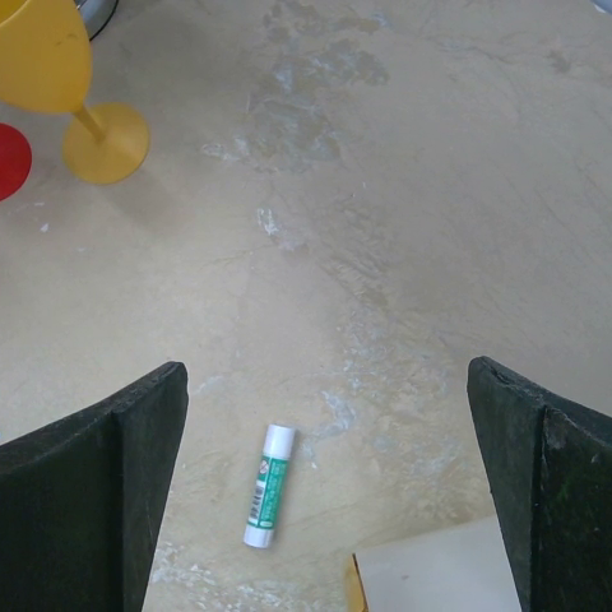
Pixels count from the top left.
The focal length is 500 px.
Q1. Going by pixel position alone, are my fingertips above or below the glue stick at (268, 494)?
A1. Above

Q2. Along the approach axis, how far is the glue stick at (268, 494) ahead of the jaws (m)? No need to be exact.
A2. About 0.04 m

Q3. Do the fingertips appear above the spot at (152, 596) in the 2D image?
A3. Yes

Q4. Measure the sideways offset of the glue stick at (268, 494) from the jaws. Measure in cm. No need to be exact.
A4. Left 4 cm

